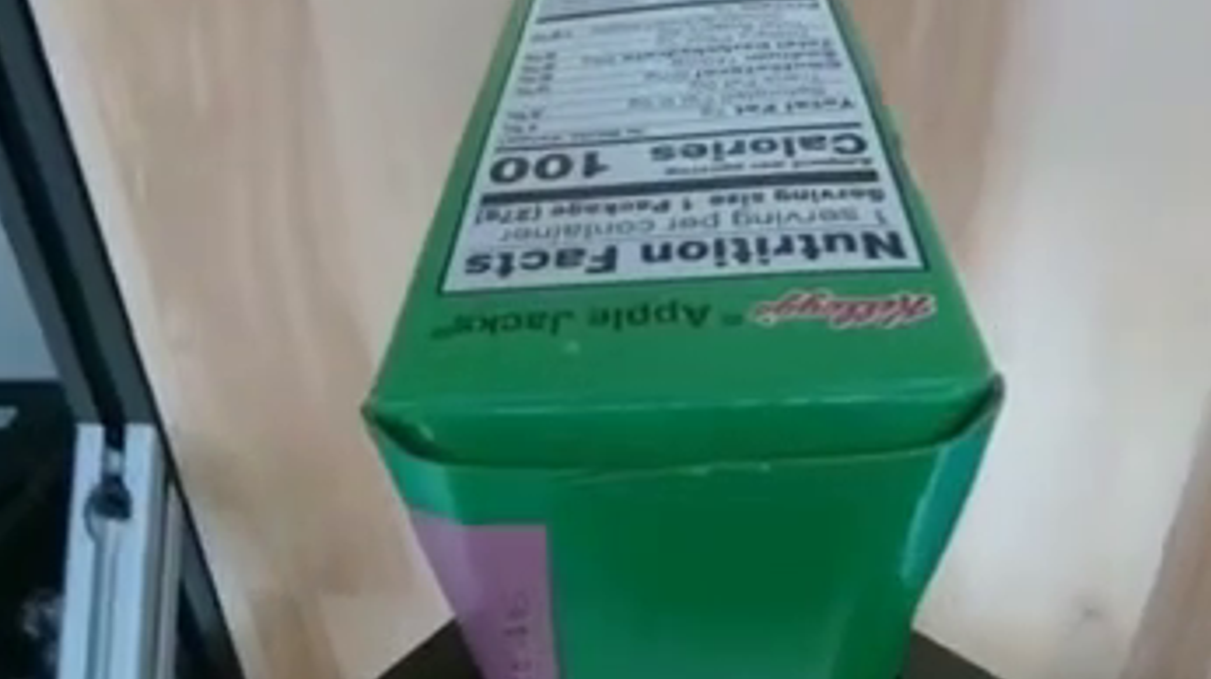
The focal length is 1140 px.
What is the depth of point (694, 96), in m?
0.099
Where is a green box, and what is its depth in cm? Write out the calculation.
Location: (677, 491)
Opposite edges: (420, 542), (1002, 387)
Size in pixels = √((1002 - 420)² + (542 - 387)²) = 602 px
Real size ≈ 3.6 cm
Depth = focal length · real size / size in pixels = 1140 · 3.6 / 602 = 6.8 cm
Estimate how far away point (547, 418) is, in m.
0.064
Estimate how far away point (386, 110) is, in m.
0.211
